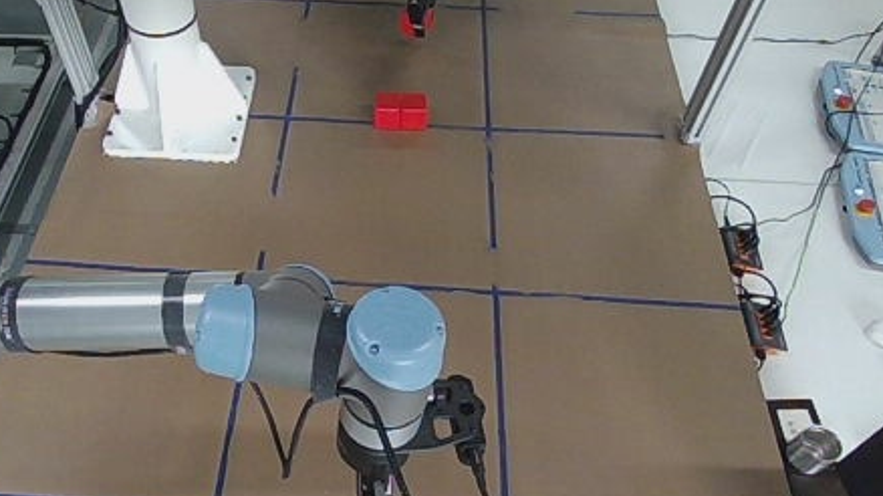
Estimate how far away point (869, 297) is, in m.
1.357
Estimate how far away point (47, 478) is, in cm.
105.1
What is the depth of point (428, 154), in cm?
142.8
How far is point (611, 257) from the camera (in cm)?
128.3
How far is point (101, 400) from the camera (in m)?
1.122
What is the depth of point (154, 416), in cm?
110.6
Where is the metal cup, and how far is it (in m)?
(811, 452), 1.085 m
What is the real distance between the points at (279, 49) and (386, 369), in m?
1.239
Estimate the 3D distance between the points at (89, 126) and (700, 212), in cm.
116.1
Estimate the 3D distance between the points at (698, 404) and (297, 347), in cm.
79.0
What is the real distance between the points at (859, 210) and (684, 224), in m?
0.416
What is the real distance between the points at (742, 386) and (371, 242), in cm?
63.1
